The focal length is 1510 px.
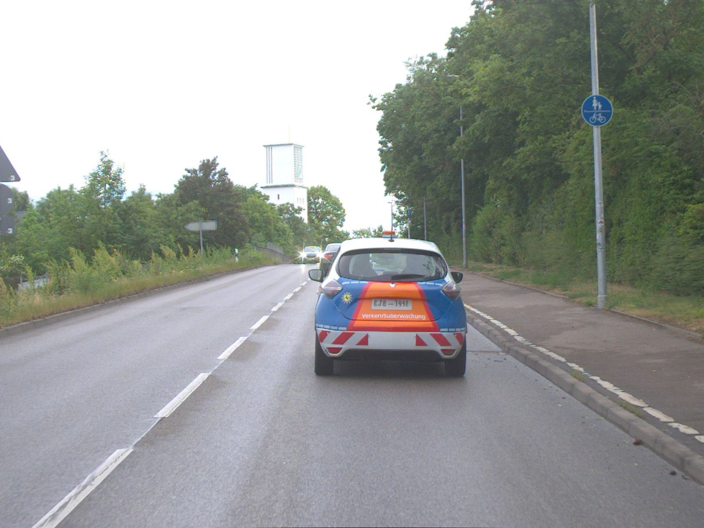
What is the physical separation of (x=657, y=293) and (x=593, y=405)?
16.7 m

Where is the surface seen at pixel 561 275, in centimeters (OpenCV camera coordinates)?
(612, 33, 4405)

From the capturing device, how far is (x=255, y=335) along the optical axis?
23869 mm

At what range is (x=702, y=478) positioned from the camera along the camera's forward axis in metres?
9.61

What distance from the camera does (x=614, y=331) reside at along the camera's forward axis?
22824mm

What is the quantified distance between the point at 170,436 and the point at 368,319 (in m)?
4.44

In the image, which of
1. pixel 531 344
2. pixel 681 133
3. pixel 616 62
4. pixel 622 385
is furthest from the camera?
pixel 616 62

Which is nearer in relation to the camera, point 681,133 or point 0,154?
point 0,154

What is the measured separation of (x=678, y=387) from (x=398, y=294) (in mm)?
3105

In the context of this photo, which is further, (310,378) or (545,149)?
(545,149)

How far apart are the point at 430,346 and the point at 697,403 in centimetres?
336

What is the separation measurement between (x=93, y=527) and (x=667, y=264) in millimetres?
25136

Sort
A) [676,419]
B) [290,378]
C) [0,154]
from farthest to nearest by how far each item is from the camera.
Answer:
[0,154], [290,378], [676,419]

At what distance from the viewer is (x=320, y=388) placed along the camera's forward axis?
51.3 ft

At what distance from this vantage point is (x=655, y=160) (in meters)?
33.5

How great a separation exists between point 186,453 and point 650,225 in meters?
24.2

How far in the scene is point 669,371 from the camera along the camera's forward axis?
16294 millimetres

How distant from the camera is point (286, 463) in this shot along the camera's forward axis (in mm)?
10630

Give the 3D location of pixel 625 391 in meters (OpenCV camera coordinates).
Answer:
(2.61, 1.21, 14.37)

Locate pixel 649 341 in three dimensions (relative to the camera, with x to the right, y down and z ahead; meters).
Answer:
(4.11, 1.06, 20.76)

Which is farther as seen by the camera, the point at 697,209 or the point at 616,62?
the point at 616,62

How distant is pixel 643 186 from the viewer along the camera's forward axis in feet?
120

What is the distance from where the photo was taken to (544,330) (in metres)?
23.8
